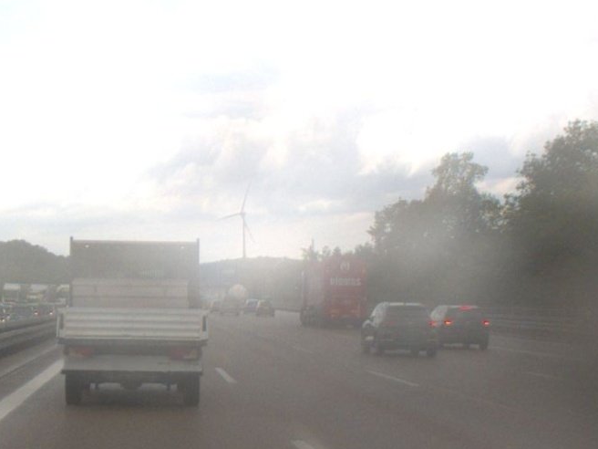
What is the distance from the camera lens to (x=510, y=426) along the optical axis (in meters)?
18.8

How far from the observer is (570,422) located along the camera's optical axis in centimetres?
1970

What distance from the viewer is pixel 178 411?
2039cm

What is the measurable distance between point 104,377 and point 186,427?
1.48m

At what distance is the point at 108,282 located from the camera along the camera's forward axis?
2042cm

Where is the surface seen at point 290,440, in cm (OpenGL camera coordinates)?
(-10, -227, -1619)

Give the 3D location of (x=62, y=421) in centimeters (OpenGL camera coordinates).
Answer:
(-304, -241, -1870)

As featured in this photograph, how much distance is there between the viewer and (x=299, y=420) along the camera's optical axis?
19437 millimetres

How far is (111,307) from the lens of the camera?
20487mm

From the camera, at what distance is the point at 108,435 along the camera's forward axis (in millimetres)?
16521

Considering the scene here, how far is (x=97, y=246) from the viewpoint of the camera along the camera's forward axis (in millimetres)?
21261

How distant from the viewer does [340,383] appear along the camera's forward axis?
2818 centimetres

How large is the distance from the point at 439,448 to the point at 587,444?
1.72 metres

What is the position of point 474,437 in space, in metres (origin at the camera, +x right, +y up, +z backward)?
(2.03, -2.36, -17.22)
